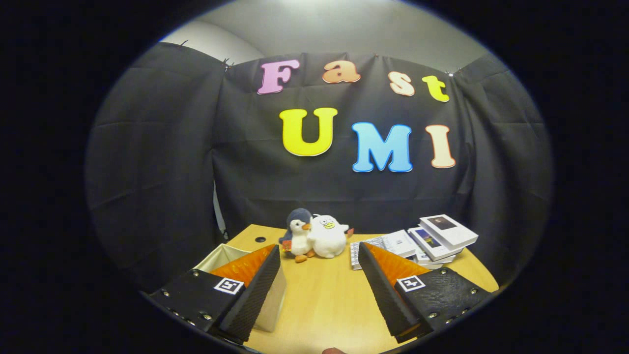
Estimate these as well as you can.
**Question:** distance from the grey penguin at (x=297, y=236) to the pale fabric storage box at (x=223, y=258)?
**Answer:** roughly 0.285 m

**Question:** Need depth of the grey penguin at (x=297, y=236) from the camera.
**Answer:** It's about 0.566 m away.

**Question:** What's the distance to pixel (x=217, y=246) from the camera position?
**Answer:** Its depth is about 0.910 m.

**Question:** Depth to pixel (x=241, y=284), please.
**Answer:** Depth: 0.067 m.

**Question:** Estimate the camera's range to the pale fabric storage box at (x=223, y=258).
**Answer:** Looks like 0.374 m.

**Question:** Find the distance between pixel (x=445, y=252) and the camera.
**Answer:** That's 0.370 m.

**Question:** Estimate depth: pixel (x=290, y=139).
**Answer:** It's about 0.883 m away.

**Question:** Compute the depth of pixel (x=225, y=102) in camera coordinates.
**Answer:** Close to 0.831 m.

